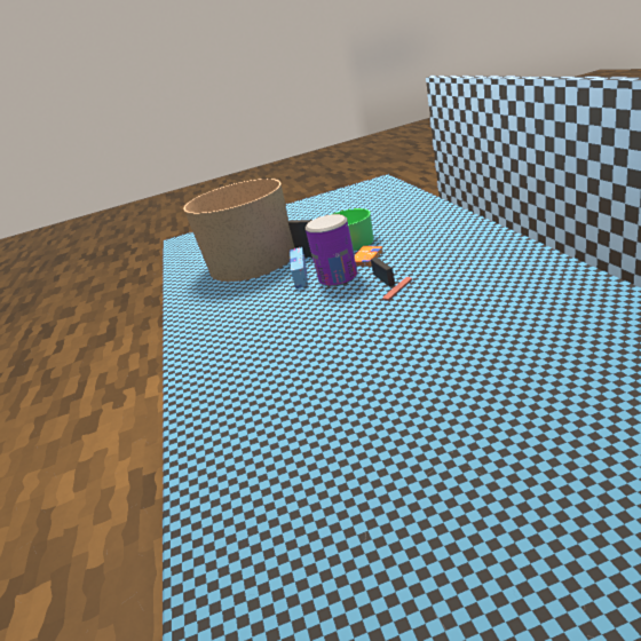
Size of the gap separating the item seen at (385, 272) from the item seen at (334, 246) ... 29 mm
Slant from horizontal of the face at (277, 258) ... 87 deg
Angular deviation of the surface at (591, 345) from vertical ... 90 deg
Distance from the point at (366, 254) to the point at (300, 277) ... 142 mm
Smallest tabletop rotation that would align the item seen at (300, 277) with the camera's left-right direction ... 87 deg
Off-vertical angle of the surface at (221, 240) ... 3 deg
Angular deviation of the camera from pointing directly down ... 62 deg
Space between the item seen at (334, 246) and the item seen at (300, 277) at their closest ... 20 mm
